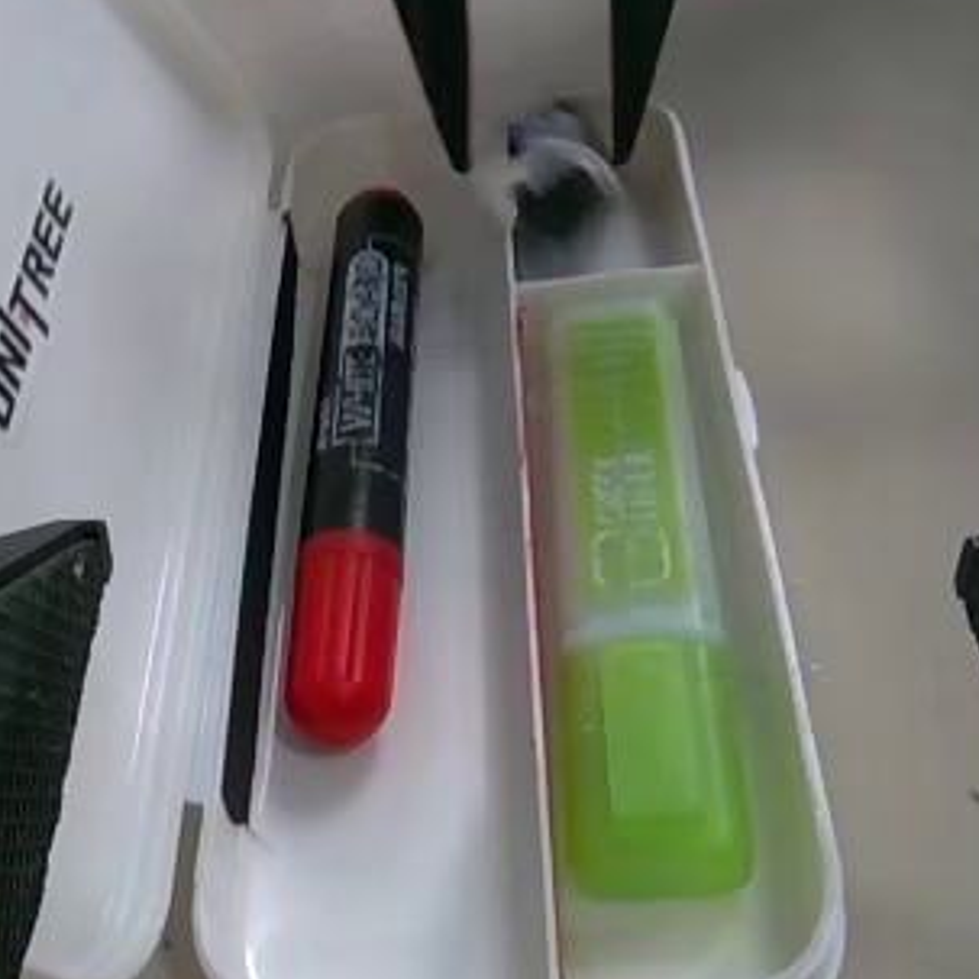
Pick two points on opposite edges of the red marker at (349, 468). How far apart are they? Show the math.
Physical span ≈ 1.5 cm
Edges: (311, 465), (405, 473)
Span in pixels = √((405 - 311)² + (473 - 465)²) = 94 px
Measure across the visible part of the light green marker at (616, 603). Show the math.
Physical span ≈ 2.4 cm
Edges: (560, 609), (714, 595)
Span in pixels = √((714 - 560)² + (609 - 595)²) = 155 px
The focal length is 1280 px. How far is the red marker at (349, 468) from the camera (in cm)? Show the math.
Depth = focal length · physical span / span in pixels = 1280 · 1.5 / 94 = 20.4 cm
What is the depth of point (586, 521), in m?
0.204
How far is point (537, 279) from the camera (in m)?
0.251
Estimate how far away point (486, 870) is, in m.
0.179
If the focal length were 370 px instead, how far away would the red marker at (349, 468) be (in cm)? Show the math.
Depth = focal length · physical span / span in pixels = 370 · 1.5 / 94 = 5.9 cm
